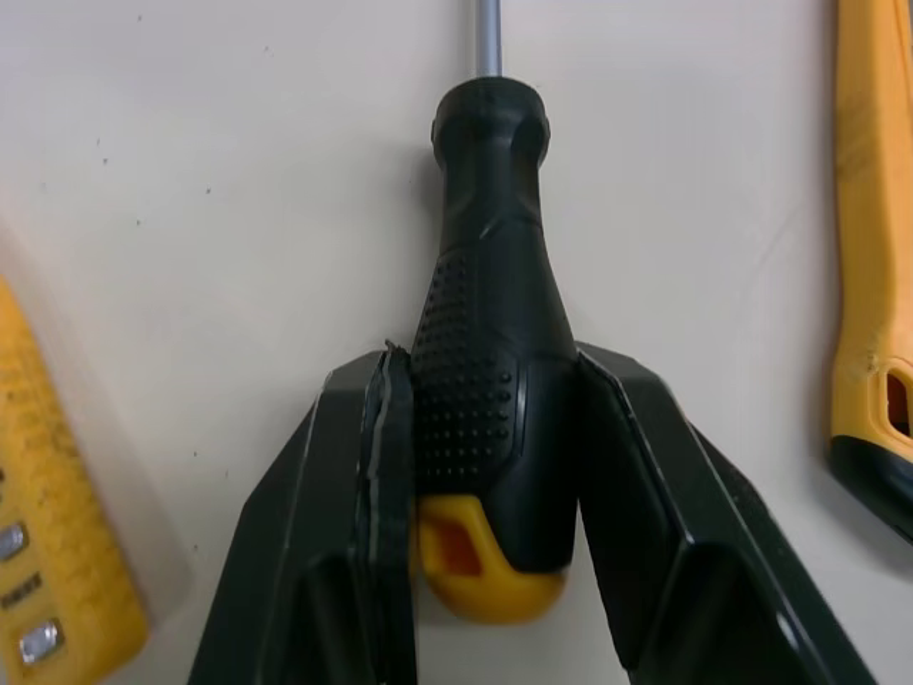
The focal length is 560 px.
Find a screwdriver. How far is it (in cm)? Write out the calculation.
Pixel: (492, 350)
Edge pixels: (422, 311), (564, 311)
Apparent size = 564 - 422 = 142 px
Actual size ≈ 2.2 cm
Distance = focal length · actual size / apparent size = 560 · 2.2 / 142 = 8.7 cm
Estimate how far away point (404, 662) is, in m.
0.061
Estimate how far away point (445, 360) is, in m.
0.082
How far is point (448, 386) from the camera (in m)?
0.081
